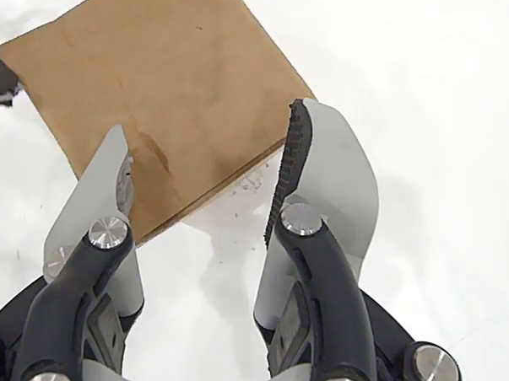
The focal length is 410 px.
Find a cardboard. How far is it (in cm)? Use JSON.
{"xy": [166, 56], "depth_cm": 12.9}
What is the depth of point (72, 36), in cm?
13.5
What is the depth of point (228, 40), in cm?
12.7
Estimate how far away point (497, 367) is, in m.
0.178
